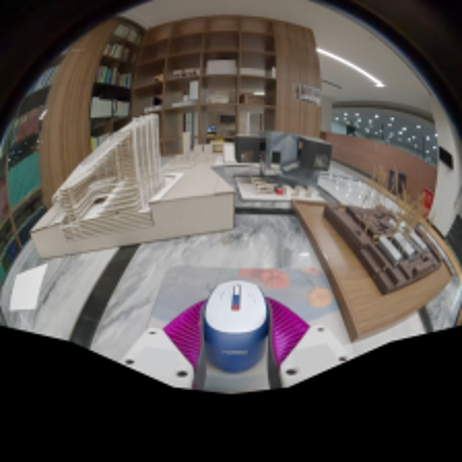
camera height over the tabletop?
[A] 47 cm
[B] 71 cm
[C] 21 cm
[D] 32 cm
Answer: [C] 21 cm
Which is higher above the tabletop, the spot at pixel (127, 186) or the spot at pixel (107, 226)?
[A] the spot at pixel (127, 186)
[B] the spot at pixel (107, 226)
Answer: [A] the spot at pixel (127, 186)
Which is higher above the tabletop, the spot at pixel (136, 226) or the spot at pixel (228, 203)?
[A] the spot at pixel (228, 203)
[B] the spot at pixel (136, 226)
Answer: [A] the spot at pixel (228, 203)
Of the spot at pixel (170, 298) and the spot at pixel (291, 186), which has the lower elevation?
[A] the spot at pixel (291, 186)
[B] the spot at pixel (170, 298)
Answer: [B] the spot at pixel (170, 298)
